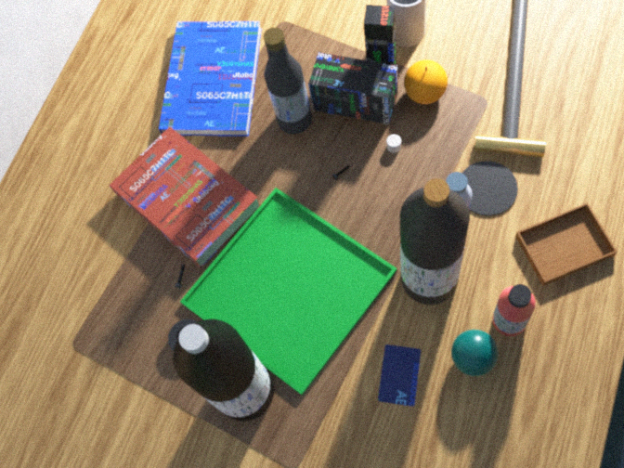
depth order pixel 416,210 vs the mug near 409,21 - farther: the mug near 409,21
the card near 399,375 z-depth: 3.7 ft
pixel 229,28 z-depth: 4.6 ft
